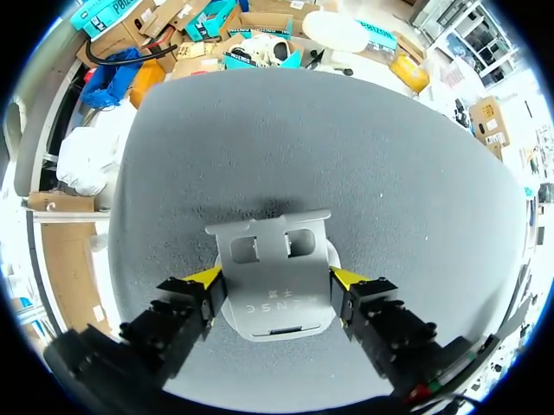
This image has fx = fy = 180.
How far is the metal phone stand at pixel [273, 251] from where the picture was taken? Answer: ~93 millimetres
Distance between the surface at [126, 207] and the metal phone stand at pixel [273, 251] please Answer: ~117 millimetres
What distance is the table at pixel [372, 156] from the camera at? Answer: ~117 millimetres
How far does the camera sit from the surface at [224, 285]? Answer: ~94 millimetres
